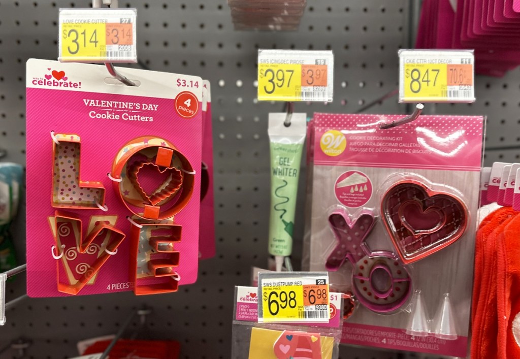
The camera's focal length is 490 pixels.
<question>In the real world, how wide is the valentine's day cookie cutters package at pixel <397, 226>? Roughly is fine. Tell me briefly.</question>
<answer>14 cm wide.</answer>
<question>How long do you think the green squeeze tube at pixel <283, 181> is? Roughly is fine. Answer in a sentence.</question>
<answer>It's about 12 cm long.</answer>
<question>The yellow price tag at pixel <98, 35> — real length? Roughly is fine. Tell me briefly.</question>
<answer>5 cm end to end.</answer>
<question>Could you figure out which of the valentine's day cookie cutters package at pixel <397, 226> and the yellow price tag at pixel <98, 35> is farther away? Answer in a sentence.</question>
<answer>The farther one is the valentine's day cookie cutters package.</answer>
